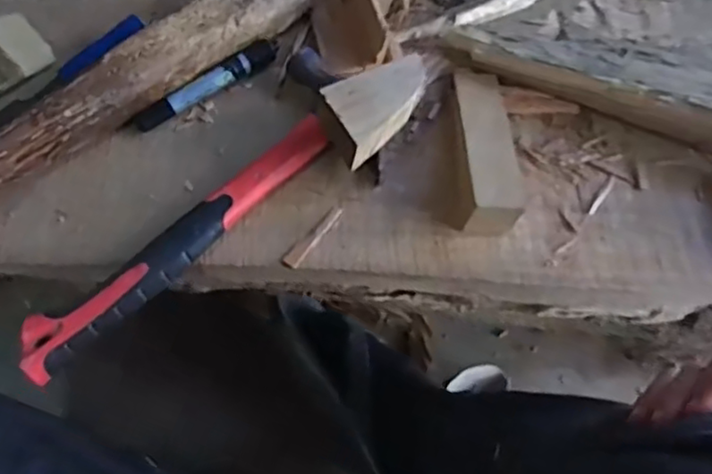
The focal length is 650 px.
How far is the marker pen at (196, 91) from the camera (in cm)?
55.5
